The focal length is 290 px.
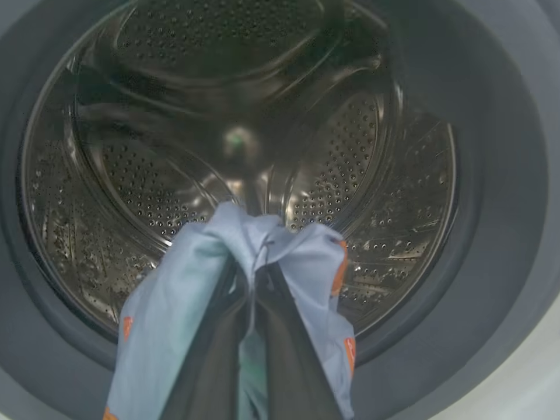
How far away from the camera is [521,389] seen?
18.2 cm

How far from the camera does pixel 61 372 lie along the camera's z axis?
0.181m

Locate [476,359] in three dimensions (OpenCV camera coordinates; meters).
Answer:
(0.117, 0.090, 0.179)

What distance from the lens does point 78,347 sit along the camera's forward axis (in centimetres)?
20.7

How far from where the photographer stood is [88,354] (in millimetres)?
211

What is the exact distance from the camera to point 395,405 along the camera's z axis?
20.6cm

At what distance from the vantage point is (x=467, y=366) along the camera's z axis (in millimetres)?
181

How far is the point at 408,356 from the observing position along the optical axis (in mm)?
222

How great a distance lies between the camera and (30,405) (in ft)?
0.482

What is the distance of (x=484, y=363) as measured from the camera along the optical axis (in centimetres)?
17.6
